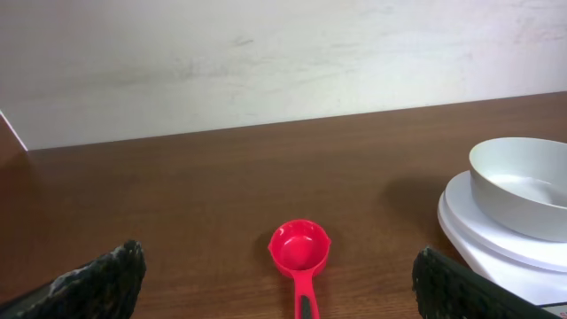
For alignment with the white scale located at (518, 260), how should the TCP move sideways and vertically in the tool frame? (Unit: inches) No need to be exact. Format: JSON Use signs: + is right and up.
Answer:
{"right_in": 8, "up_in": -4}
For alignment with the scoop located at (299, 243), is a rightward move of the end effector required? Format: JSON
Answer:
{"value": true}
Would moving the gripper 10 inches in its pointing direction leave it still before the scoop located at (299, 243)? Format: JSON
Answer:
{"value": false}
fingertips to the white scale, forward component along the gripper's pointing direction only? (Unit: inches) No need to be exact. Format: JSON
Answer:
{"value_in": 4}
